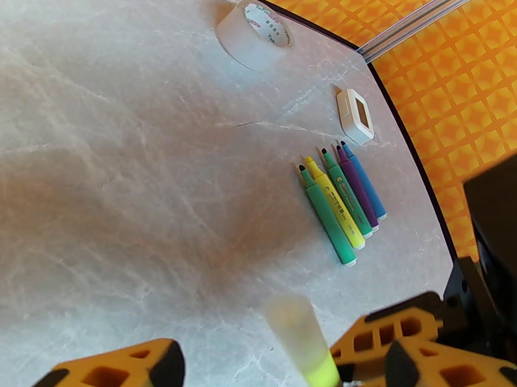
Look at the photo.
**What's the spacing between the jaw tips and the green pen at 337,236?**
Around 10.8 in.

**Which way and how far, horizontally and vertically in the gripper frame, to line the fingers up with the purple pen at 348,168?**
4.4 in to the right, 3.8 in down.

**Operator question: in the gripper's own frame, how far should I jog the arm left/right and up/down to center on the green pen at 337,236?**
3.2 in to the right, 5.1 in down.

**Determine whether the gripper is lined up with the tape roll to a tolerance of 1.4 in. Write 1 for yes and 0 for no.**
0

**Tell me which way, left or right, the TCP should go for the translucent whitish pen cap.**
Right.

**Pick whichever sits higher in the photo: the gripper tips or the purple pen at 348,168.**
The purple pen at 348,168.

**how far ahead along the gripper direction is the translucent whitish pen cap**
Around 0.4 in.

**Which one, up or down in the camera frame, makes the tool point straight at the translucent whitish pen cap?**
Down.

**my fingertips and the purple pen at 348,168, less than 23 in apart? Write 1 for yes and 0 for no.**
1

